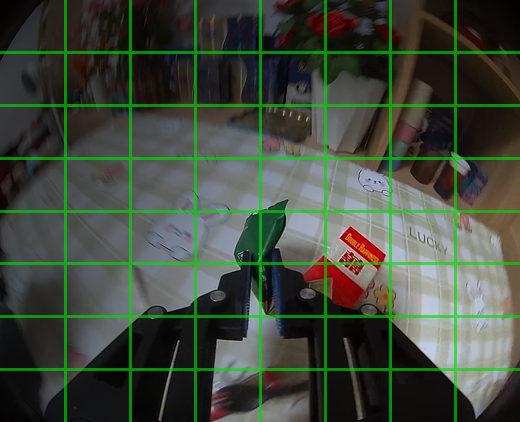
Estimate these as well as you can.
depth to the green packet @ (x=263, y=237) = 13 centimetres
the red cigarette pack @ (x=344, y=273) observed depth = 17 centimetres
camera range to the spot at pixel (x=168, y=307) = 16 centimetres
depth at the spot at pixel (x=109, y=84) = 75 centimetres
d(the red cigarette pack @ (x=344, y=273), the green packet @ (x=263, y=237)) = 10 centimetres
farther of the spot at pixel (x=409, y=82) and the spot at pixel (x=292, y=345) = the spot at pixel (x=409, y=82)
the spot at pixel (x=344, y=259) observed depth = 18 centimetres
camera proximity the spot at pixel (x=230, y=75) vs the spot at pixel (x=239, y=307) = the spot at pixel (x=239, y=307)
